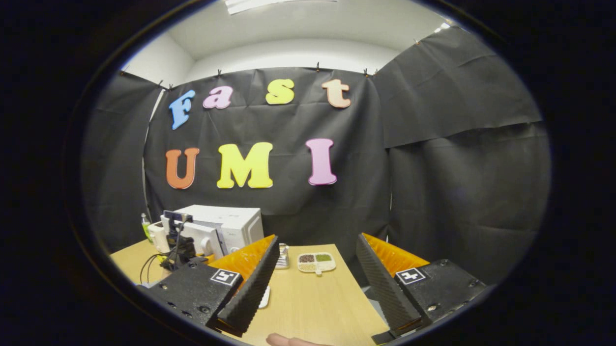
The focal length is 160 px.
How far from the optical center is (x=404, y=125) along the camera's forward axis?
0.89 m

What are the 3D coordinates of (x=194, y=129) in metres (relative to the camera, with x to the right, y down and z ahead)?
(-0.884, -0.389, 0.964)

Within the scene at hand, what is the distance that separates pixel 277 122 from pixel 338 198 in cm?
74.6

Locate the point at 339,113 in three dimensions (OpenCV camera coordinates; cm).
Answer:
(24.2, -52.2, 112.7)

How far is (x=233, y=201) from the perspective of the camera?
1.00 meters

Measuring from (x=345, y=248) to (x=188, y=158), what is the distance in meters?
1.42

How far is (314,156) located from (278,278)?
85.7 centimetres

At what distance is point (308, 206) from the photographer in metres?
1.06

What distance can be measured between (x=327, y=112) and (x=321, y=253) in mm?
1081

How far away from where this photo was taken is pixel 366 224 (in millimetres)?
1084

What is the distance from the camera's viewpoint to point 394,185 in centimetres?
102.9

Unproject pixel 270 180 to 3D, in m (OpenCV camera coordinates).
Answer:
(-0.255, 0.056, 1.052)

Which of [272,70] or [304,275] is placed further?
[272,70]

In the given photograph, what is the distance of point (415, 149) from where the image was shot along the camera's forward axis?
821 mm

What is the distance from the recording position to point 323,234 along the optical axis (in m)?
1.06

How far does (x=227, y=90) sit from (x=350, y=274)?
159.4 centimetres

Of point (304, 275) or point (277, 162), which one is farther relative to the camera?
point (277, 162)

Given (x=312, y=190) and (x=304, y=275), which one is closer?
(x=304, y=275)

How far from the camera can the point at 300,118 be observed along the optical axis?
1.09m

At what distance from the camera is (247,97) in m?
1.05

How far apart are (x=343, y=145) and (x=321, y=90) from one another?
55.5 centimetres
